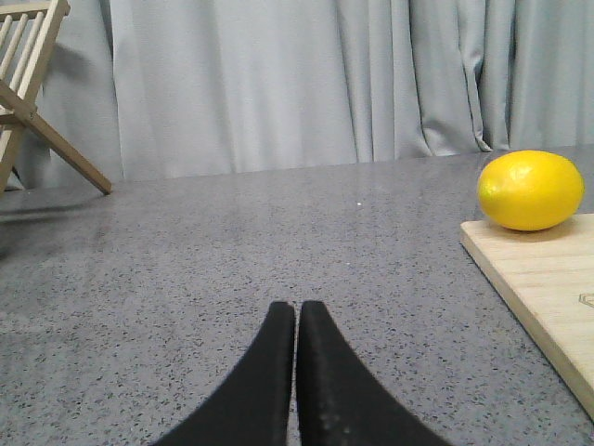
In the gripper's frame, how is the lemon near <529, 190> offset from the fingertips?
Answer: 17.3cm right; 3.7cm down; 22.0cm forward
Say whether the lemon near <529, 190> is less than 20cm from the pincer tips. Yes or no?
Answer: No
